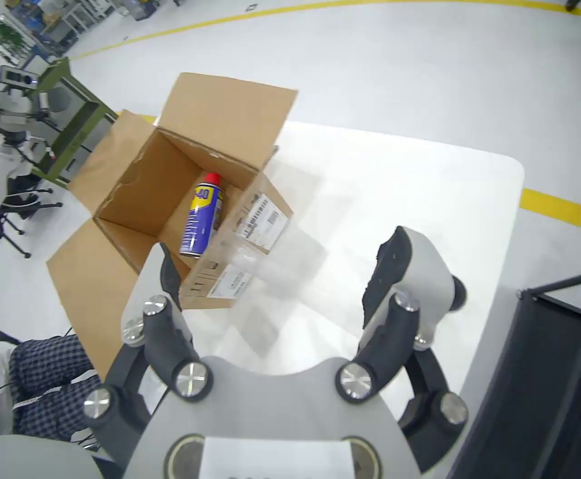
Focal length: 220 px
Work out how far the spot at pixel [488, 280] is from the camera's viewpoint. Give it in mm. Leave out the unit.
302
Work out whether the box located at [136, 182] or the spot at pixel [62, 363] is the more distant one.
spot at pixel [62, 363]
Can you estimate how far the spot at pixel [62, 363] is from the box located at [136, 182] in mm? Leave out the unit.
739
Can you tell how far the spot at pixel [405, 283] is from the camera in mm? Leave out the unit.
80
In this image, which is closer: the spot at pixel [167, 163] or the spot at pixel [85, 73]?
spot at pixel [167, 163]
